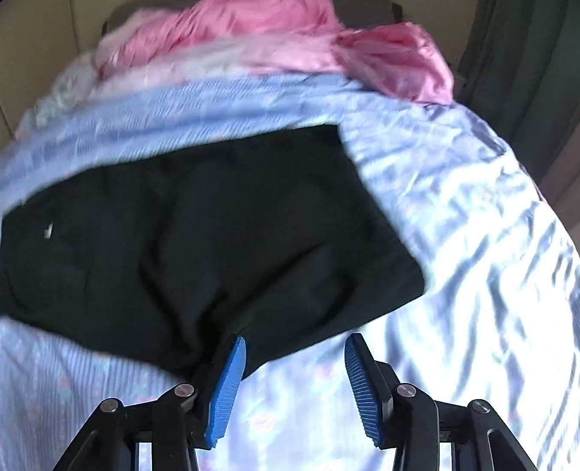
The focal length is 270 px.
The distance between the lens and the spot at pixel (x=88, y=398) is 16.2 cm.
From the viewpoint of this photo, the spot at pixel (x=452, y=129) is 44.6 cm away.
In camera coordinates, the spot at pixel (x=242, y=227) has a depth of 27.0 cm.
